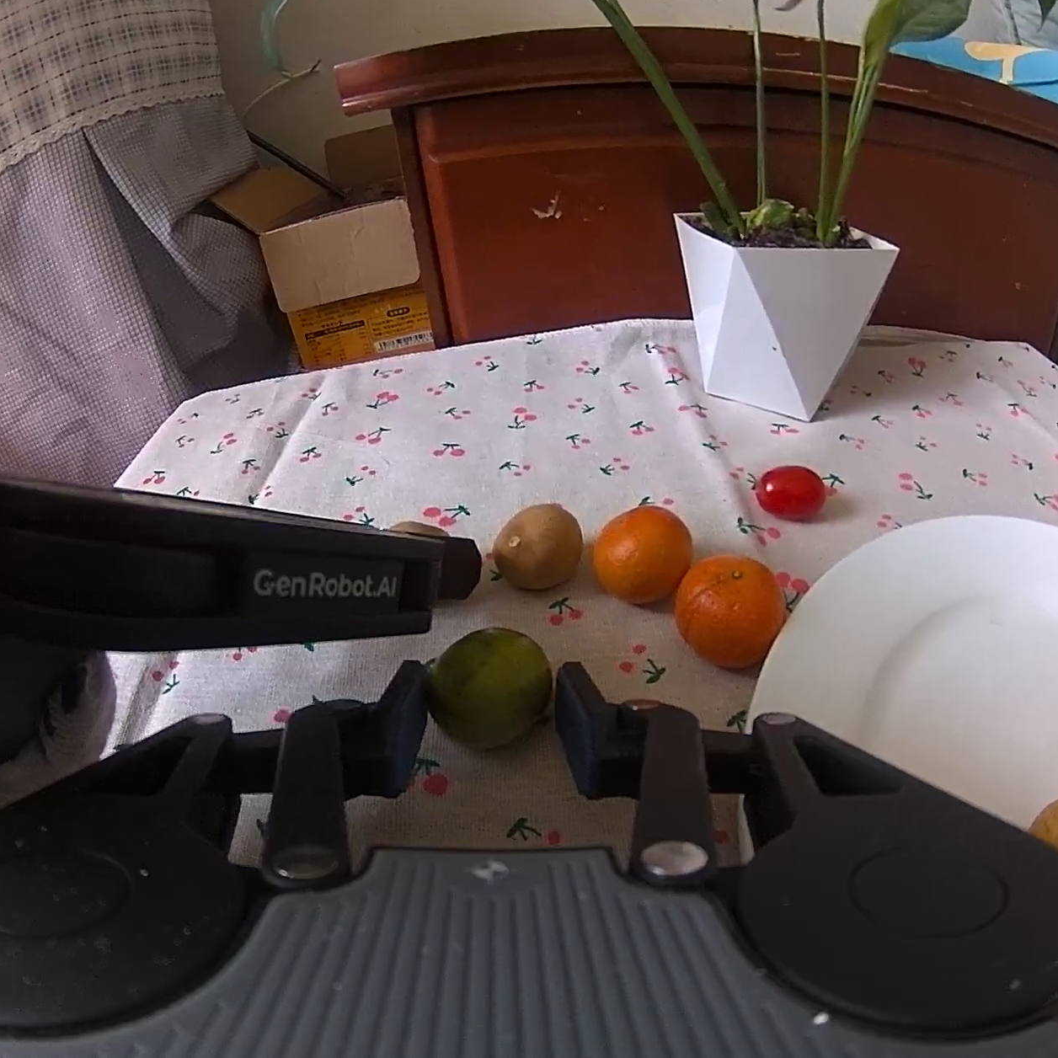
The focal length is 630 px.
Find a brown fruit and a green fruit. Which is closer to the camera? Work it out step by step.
Brown fruit: at (537, 550), depth ~ 19.3 cm
Green fruit: at (489, 686), depth ~ 12.8 cm
Depths: 12.8 < 19.3
Closer: green fruit
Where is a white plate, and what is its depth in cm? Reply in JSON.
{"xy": [976, 653], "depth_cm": 14.5}
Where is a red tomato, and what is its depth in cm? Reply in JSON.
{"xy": [789, 493], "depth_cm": 20.6}
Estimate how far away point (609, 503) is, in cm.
23.5
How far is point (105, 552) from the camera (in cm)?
6.9
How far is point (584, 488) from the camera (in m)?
0.24
